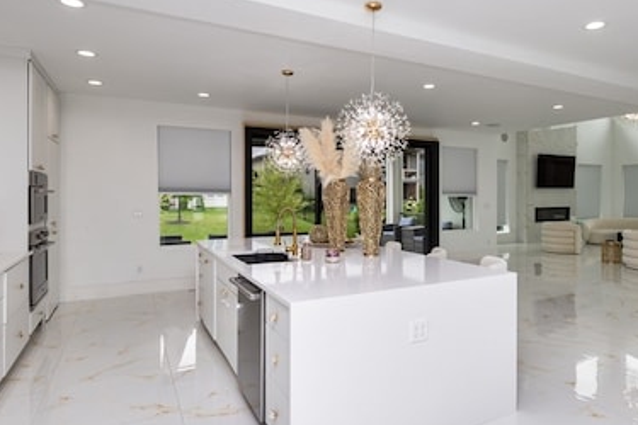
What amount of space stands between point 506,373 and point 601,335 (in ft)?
6.78

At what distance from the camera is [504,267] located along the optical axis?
2.67m

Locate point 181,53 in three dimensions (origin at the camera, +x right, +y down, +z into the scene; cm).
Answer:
(-123, -147, 424)

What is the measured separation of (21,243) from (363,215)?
9.95ft

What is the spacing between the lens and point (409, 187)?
8910 millimetres

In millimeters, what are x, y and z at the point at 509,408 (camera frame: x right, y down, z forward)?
(1158, 1178, 2607)

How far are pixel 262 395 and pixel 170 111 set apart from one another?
4.95m

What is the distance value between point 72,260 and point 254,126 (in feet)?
9.71

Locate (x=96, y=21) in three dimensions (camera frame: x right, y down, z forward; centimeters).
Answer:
(-163, -144, 351)

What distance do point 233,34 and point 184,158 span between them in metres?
3.28

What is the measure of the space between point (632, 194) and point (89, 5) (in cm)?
1342

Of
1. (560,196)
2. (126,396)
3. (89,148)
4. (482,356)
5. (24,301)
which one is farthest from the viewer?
(560,196)

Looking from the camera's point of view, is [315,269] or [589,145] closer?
[315,269]

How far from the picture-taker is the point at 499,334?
2.54 metres

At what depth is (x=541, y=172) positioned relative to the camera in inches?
427

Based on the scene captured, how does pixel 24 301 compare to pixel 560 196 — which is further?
pixel 560 196

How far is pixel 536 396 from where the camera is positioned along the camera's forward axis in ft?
9.32

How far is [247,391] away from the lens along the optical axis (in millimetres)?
2821

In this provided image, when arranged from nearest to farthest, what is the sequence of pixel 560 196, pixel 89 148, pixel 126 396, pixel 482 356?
pixel 482 356
pixel 126 396
pixel 89 148
pixel 560 196

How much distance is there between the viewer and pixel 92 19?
3.48 metres

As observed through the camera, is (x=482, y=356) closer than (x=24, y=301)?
Yes

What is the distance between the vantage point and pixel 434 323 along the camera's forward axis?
234 centimetres

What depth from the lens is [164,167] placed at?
6.57 metres
